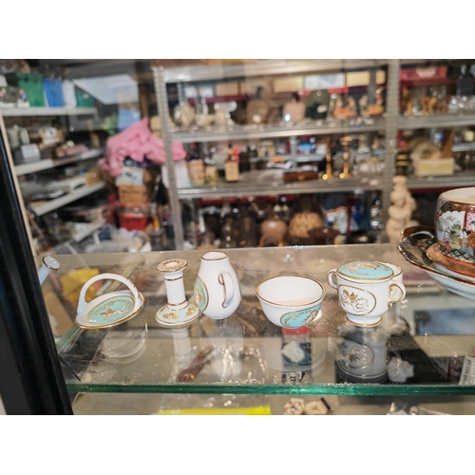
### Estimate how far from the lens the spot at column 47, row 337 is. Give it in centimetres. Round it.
44 centimetres

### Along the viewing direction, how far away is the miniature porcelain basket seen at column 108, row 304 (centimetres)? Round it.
54 centimetres

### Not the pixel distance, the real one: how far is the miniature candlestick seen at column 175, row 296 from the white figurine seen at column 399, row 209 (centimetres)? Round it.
65 centimetres

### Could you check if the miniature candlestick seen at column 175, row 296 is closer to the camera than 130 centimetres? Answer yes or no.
yes

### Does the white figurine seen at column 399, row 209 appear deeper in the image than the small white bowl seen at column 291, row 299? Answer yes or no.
yes

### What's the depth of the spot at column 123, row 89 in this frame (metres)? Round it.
1.27 metres

